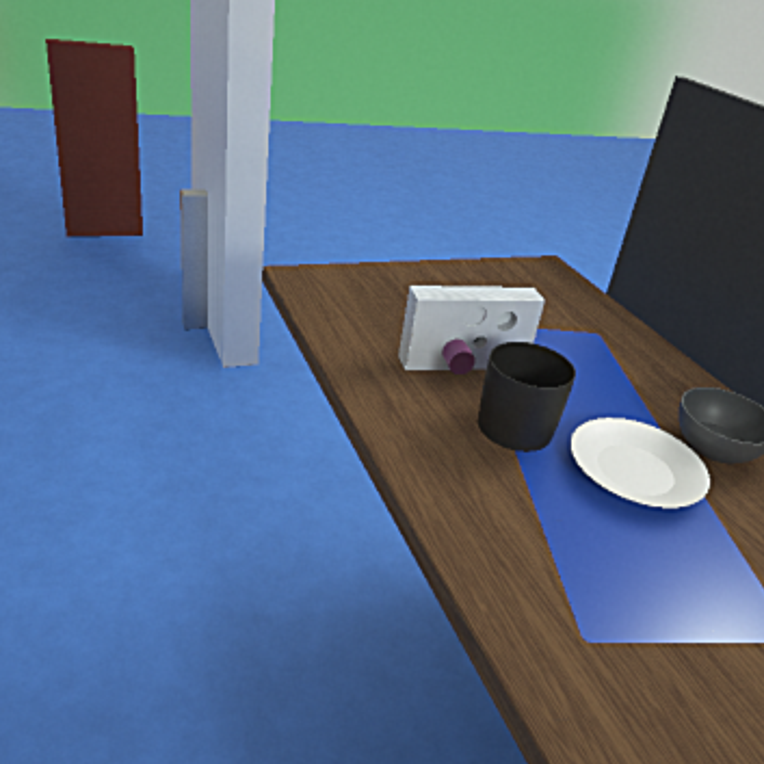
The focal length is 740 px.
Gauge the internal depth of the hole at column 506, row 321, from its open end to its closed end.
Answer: 1.7 centimeters
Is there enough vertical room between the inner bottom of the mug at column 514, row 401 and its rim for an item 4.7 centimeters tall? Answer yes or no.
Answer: yes
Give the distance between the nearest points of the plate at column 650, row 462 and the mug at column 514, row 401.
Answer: 2.0 centimeters
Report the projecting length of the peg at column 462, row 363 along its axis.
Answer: 3.1 centimeters
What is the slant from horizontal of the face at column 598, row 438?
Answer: 23 deg
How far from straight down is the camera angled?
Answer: 57 deg
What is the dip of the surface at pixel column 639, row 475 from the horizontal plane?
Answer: 0 deg
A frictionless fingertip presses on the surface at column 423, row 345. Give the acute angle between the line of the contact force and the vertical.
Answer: 90 deg
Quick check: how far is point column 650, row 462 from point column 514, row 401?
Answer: 18.7 centimeters
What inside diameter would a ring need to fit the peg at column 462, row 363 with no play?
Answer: 3.4 centimeters
